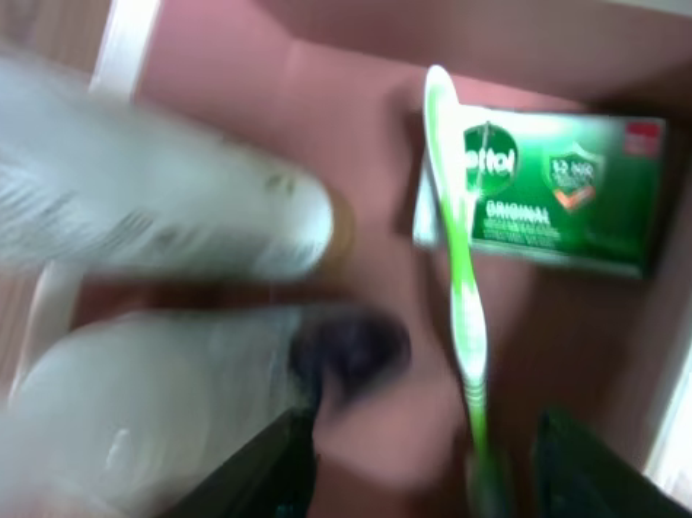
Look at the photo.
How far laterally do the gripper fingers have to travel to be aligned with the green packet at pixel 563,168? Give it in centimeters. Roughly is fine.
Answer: Right 5 cm
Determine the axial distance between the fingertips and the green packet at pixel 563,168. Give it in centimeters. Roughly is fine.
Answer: 10 cm
